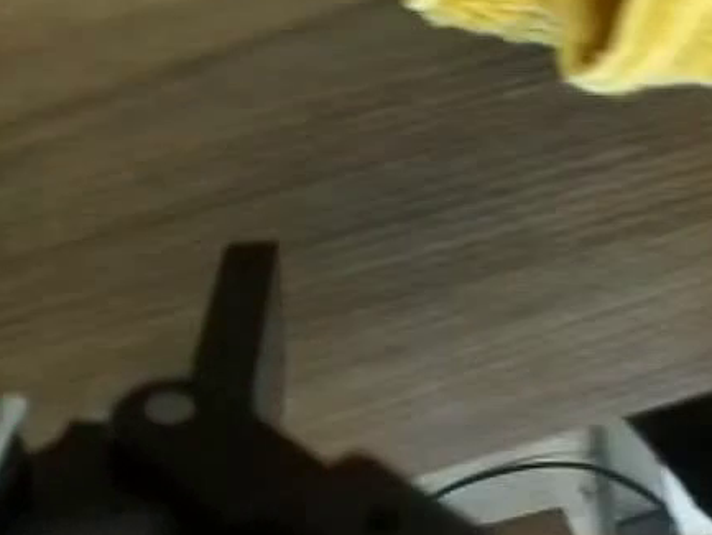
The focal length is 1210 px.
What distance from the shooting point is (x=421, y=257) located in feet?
0.894

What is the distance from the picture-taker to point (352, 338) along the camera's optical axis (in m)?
0.288

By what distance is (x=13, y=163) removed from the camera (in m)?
0.236

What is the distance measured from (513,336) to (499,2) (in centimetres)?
10.4

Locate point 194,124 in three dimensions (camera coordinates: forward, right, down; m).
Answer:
(0.237, -0.032, -0.028)

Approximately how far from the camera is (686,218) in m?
0.278

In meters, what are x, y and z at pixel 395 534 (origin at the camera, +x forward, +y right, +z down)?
(0.093, 0.003, 0.020)

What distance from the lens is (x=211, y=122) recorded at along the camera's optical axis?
0.237 meters

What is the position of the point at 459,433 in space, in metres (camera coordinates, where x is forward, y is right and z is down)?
(0.320, 0.027, 0.043)

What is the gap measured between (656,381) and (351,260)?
9.9cm

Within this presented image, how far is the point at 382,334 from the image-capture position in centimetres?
28.9

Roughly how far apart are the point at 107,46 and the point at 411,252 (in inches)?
3.35

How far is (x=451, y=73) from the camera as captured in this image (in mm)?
238

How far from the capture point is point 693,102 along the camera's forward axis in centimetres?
25.4

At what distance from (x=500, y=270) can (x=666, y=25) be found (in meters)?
0.085

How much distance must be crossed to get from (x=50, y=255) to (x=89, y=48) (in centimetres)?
5.3

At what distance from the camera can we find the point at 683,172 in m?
0.268
